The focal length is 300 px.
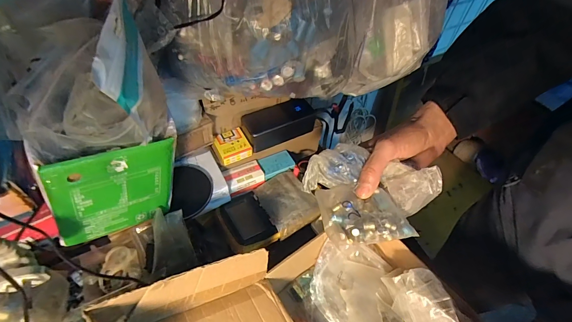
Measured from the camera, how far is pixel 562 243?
34.7 centimetres

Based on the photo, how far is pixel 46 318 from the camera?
0.959 ft

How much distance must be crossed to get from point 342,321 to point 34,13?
508 millimetres

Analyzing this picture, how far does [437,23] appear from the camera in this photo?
44.8 cm

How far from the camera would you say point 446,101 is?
36.4 centimetres

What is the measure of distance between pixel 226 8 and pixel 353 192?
0.789 ft

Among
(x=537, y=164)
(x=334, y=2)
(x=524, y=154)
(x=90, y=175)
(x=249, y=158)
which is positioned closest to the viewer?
(x=90, y=175)

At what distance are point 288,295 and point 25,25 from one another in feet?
1.477

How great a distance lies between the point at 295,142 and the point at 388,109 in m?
0.441

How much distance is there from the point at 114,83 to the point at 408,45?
14.86 inches

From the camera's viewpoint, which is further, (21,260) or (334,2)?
(334,2)

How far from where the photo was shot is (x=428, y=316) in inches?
13.54

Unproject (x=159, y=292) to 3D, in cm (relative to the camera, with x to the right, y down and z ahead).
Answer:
(-11.8, 12.2, 27.6)

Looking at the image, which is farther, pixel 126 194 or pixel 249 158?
pixel 249 158

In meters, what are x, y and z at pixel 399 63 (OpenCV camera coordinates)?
(0.167, -0.144, 0.439)

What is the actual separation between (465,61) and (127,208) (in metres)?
0.451

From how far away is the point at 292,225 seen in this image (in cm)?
49.0

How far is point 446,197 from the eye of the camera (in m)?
1.045

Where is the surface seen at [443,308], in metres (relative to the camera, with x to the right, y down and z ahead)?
(0.185, 0.172, 0.348)

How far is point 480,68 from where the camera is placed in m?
0.355

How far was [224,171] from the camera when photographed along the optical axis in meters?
0.522

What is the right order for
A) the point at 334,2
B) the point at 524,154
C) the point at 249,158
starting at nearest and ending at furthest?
the point at 334,2, the point at 249,158, the point at 524,154

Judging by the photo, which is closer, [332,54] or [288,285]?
[332,54]
